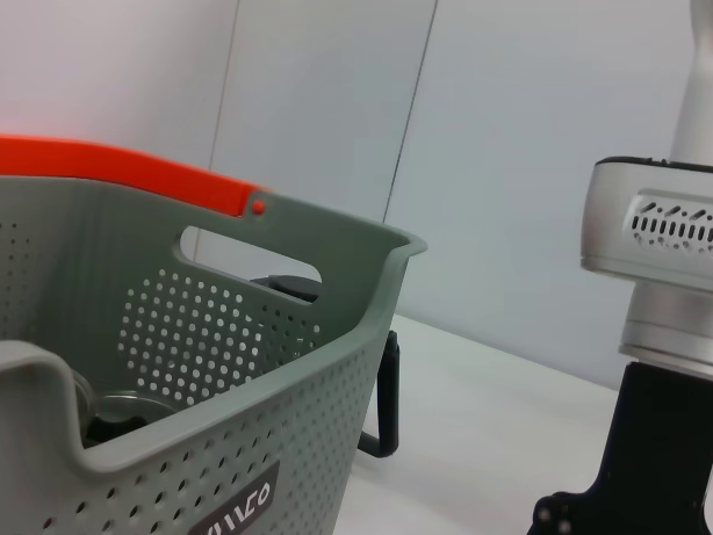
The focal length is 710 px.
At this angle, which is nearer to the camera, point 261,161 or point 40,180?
point 40,180

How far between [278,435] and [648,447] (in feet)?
0.549

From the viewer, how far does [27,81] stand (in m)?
0.426

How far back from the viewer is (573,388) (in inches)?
31.34

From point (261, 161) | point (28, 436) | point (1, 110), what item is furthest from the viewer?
point (261, 161)

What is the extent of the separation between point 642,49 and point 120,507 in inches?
30.09

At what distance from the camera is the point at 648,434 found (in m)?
0.319

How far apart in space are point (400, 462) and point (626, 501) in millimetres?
230

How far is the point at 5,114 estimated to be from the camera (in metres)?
0.419

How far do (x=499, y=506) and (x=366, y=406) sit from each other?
18.5 cm

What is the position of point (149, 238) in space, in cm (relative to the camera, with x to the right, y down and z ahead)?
(-13.8, -1.9, 47.2)

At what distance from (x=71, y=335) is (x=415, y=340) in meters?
0.441

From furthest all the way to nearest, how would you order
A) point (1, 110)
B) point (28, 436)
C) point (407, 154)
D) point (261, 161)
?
point (407, 154)
point (261, 161)
point (1, 110)
point (28, 436)

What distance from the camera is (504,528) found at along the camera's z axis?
47.5 centimetres

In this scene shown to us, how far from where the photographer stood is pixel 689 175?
11.63 inches

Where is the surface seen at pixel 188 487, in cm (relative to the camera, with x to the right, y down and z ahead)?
(-5.3, 7.0, 22.3)

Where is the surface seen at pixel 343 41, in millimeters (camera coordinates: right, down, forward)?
(-14, -239, 749)

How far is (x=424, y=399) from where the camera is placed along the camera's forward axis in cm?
66.2

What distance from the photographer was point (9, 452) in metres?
0.156

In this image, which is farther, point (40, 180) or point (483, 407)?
point (483, 407)

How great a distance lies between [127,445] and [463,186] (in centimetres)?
74.0

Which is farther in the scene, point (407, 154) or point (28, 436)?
point (407, 154)

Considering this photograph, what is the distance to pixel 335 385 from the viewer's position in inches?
12.36
